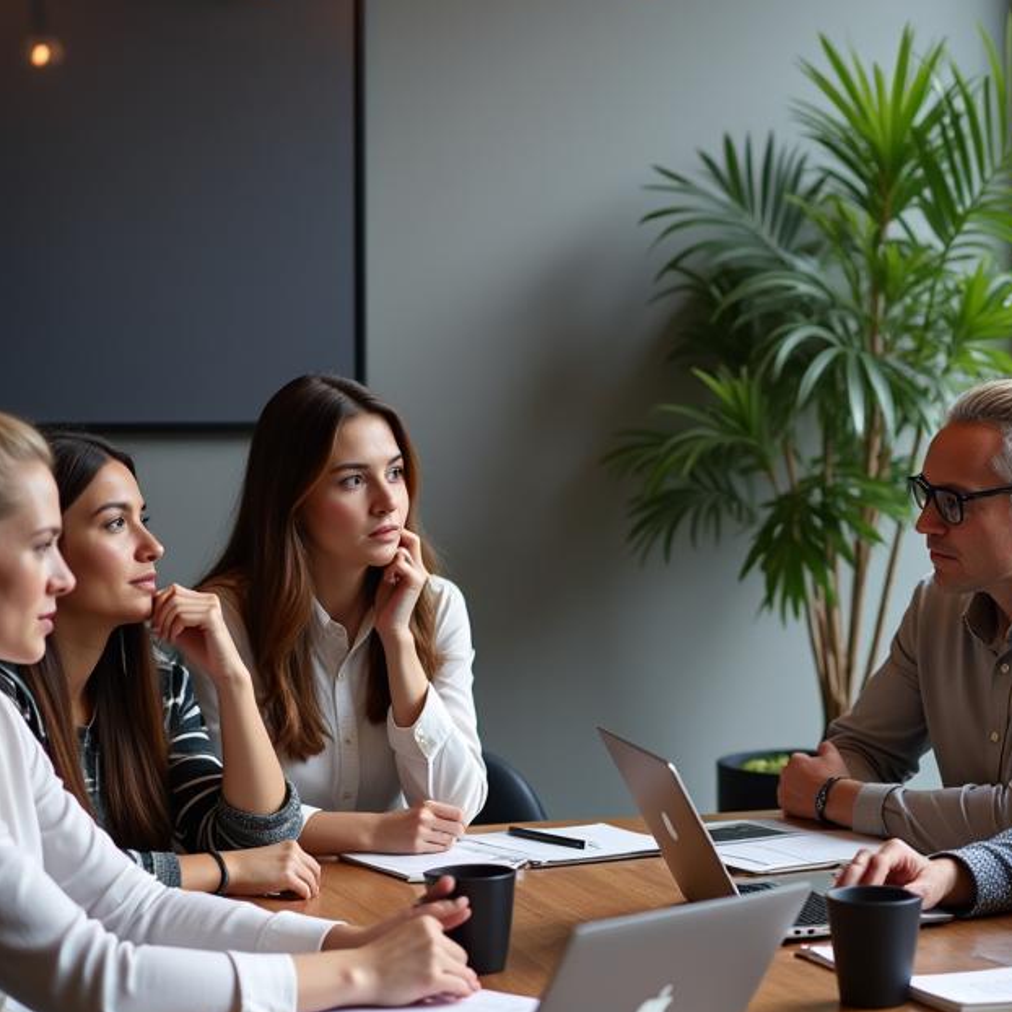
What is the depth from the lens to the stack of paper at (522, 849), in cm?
260.0
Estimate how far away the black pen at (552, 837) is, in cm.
269.5
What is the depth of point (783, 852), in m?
2.561
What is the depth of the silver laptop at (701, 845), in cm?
218.8
